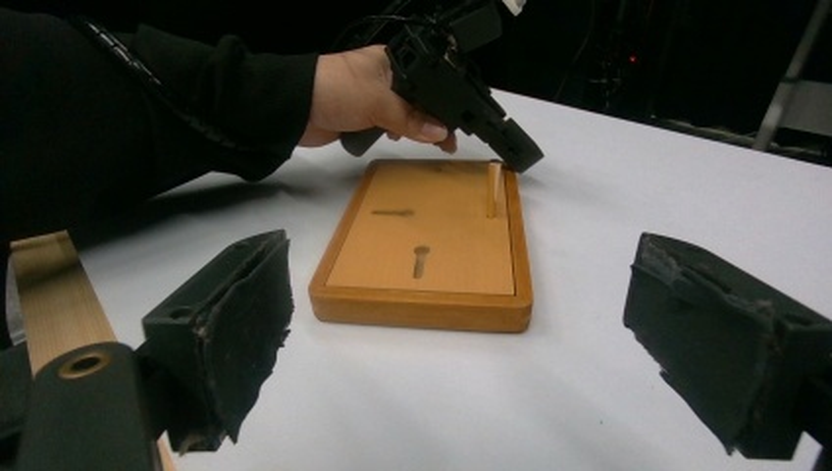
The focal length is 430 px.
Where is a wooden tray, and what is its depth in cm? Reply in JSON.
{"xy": [422, 299], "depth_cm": 22.6}
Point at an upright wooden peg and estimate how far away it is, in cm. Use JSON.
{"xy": [495, 187], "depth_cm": 29.9}
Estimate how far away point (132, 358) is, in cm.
6.1
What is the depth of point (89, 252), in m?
0.313
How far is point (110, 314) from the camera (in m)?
0.256
